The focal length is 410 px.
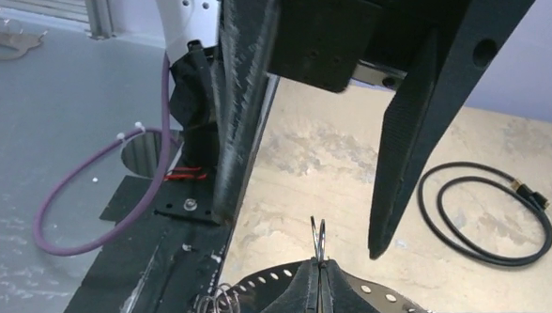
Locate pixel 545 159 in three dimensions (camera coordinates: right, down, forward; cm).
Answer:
(41.7, 0.3, 58.4)

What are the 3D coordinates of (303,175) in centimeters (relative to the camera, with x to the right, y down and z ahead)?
(3.5, 2.4, 50.8)

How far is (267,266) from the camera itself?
401 millimetres

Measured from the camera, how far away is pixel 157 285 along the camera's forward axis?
37.2 cm

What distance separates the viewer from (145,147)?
1.666 ft

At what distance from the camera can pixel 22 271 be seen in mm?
371

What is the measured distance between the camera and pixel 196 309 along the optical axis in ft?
1.172

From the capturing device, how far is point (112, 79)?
0.618 meters

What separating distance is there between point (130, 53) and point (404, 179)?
0.632m

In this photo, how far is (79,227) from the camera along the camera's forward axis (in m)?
0.411

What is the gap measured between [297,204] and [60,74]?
391 mm

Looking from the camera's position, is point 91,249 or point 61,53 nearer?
point 91,249

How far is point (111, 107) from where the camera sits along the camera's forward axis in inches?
22.20

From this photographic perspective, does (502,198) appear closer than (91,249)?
No

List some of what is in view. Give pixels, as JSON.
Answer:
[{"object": "small split ring", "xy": [318, 236]}]

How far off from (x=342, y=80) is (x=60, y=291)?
12.26 inches

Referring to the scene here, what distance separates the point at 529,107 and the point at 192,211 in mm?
617

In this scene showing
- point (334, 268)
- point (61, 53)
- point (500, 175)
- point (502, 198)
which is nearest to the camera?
point (334, 268)
